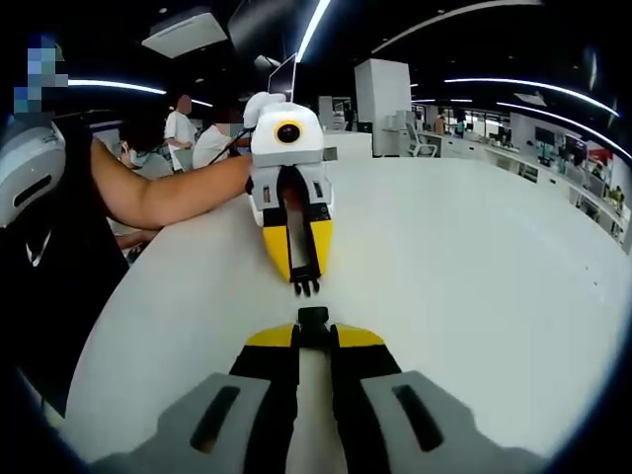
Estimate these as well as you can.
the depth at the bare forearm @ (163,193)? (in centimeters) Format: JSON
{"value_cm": 28.2}
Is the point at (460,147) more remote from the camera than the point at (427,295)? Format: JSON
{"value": true}
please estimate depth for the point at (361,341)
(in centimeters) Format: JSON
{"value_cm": 9.1}
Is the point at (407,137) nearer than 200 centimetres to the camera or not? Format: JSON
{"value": false}
